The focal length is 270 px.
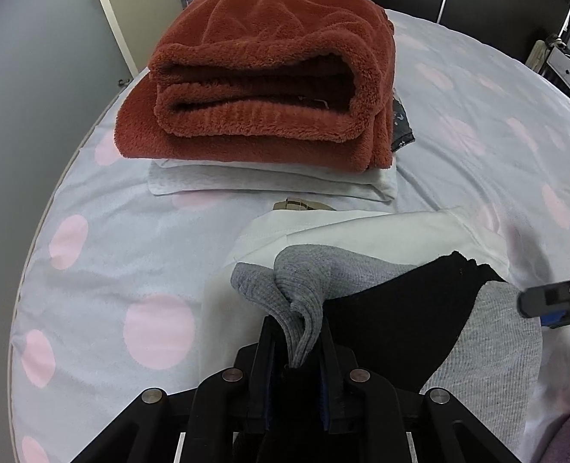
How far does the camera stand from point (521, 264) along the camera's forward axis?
0.643 feet

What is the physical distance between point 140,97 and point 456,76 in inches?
18.74

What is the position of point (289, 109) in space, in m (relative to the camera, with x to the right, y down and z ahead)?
(0.003, -0.076, 0.154)

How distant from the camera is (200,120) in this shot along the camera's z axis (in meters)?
0.152

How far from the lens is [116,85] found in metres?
0.995

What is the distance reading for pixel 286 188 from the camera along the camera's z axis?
0.238 m

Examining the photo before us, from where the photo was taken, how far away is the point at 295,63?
0.134 m

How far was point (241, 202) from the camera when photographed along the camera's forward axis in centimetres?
23.9

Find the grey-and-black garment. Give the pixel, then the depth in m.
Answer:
(379,303), 0.129 m

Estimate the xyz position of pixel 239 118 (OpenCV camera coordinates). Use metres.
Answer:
(-0.028, -0.070, 0.153)

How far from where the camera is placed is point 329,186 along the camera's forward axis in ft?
0.773

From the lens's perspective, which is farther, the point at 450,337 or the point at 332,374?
the point at 450,337

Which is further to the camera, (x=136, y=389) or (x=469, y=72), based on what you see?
(x=469, y=72)

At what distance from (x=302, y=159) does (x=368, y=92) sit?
0.236ft

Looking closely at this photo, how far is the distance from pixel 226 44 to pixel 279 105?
5.3cm

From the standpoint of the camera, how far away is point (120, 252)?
0.224 meters

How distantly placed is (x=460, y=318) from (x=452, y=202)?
0.506 feet

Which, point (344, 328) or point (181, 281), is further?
point (181, 281)
